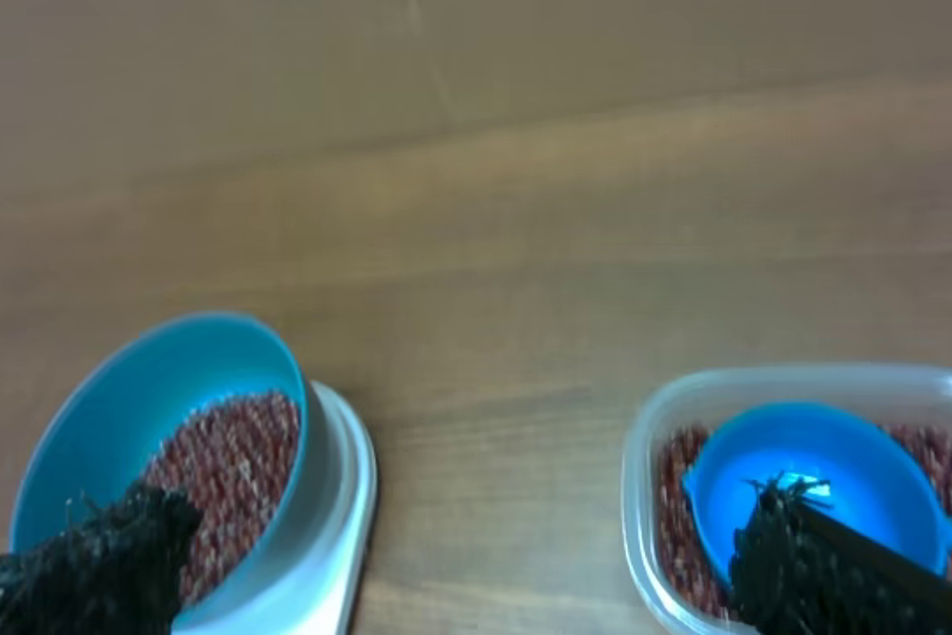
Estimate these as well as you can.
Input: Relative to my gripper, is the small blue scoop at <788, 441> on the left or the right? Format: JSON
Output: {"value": "right"}
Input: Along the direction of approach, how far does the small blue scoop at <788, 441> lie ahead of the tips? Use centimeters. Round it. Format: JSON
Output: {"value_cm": 14}
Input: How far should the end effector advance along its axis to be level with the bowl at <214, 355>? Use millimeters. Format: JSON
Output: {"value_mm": 232}
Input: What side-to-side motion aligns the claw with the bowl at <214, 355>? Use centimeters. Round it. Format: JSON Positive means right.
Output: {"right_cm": -16}
